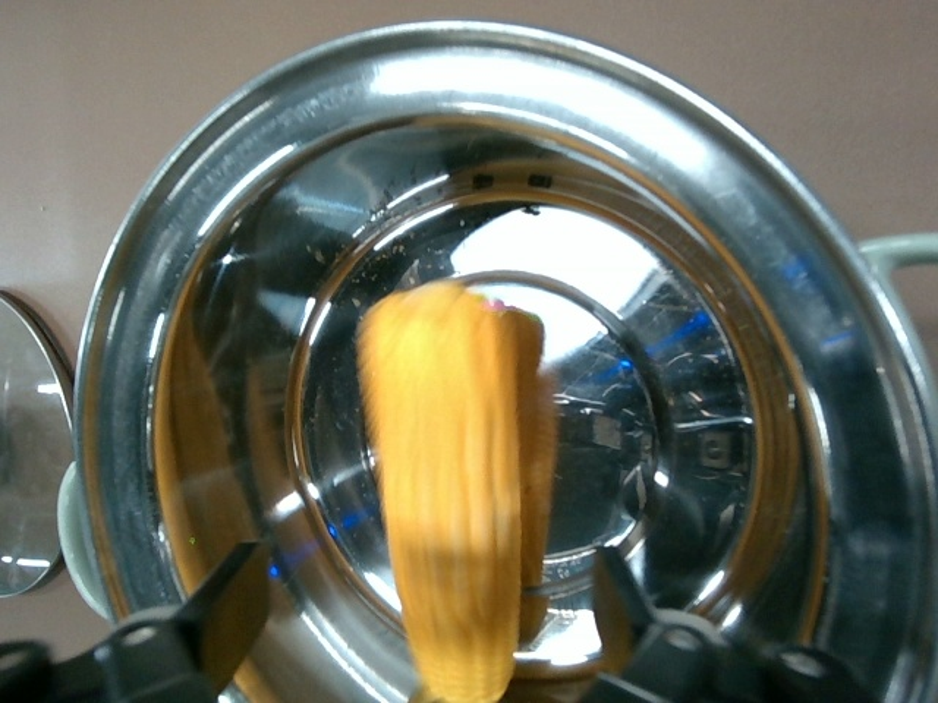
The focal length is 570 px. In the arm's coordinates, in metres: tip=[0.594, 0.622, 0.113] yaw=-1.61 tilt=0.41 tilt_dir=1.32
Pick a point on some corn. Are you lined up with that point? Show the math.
Corn: at (455, 391)
Where the gripper would land: (448, 548)
Error right in the image ≈ 0.003 m
Error up in the image ≈ 0.048 m
Image right, in the arm's axes = (cos(yaw), sin(yaw)) = (cos(-1.61), sin(-1.61)) = (-0.039, -0.999)
Image up, in the arm's axes = (-sin(yaw), cos(yaw)) = (0.999, -0.039)
Move = error right × image right + error up × image up = 0.003 × (-0.039, -0.999) + 0.048 × (0.999, -0.039) = (0.048, -0.005) m
Goal = tip + move = (0.594, 0.622) + (0.048, -0.005) = (0.642, 0.617) m
Distance to move = √(0.048² + (-0.005)²) = 0.048 m
Lined up (within 0.02 m)? 0.048 ≥ 0.02, so no
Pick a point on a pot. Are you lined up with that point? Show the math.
Pot: at (743, 402)
Where the gripper would land: (448, 548)
Error right in the image ≈ 0.084 m
Error up in the image ≈ 0.040 m
Image right, in the arm's axes = (cos(yaw), sin(yaw)) = (cos(-1.61), sin(-1.61)) = (-0.039, -0.999)
Image up, in the arm's axes = (-sin(yaw), cos(yaw)) = (0.999, -0.039)
Move = error right × image right + error up × image up = 0.084 × (-0.039, -0.999) + 0.040 × (0.999, -0.039) = (0.037, -0.085) m
Goal = tip + move = (0.594, 0.622) + (0.037, -0.085) = (0.631, 0.537) m
Distance to move = √(0.037² + (-0.085)²) = 0.093 m
Lined up (within 0.02 m)? 0.093 ≥ 0.02, so no
